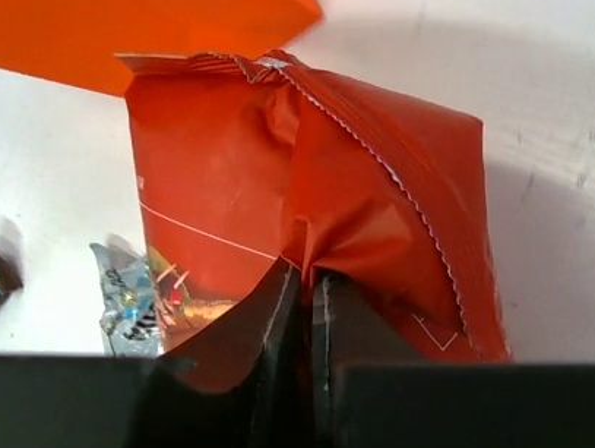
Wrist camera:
Prompt: Along the viewing direction, how far away is the spot at pixel 415,333, in millimeters? Return JSON.
Response: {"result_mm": 129}

Prompt: Given the spot at pixel 408,136 and the spot at pixel 548,234, return the one closer to the camera. Return JSON.
Response: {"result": "spot at pixel 408,136"}

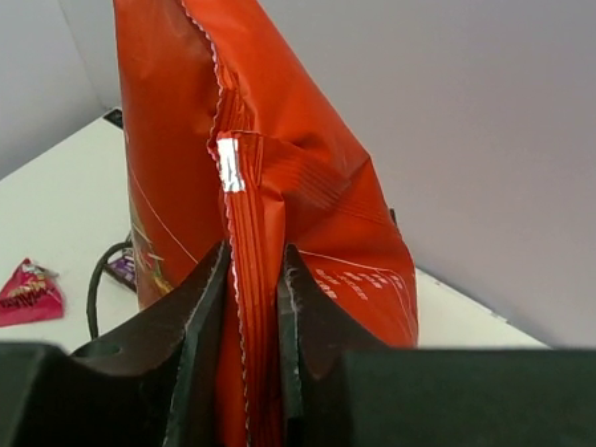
Prompt: Along the viewing direction, how far away is the spot at pixel 432,135, in millimeters? Return JSON.
Response: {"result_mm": 525}

Prompt: Given the spot at pixel 301,149 and the spot at pixel 320,289, return the one closer to the camera. Return JSON.
Response: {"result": "spot at pixel 320,289"}

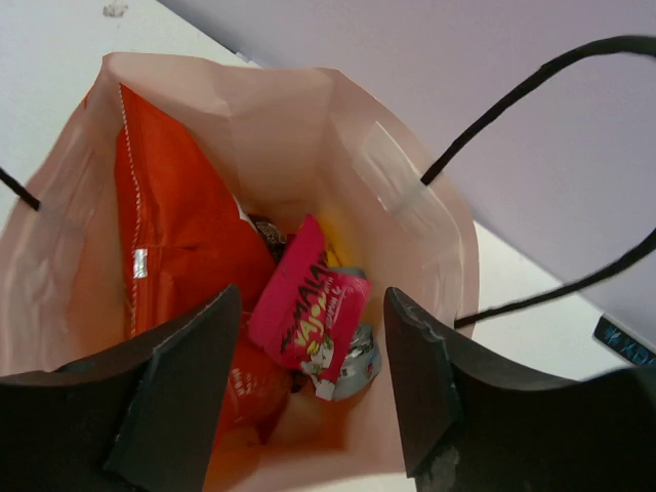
Prompt: Along the viewing direction, how far away is the spot at pixel 411,92, in millimeters? Return JSON.
Response: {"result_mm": 414}

Prompt: Given the spot at pixel 445,441 and the spot at pixel 90,280, return the one closer to the camera. Return JSON.
Response: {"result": "spot at pixel 445,441"}

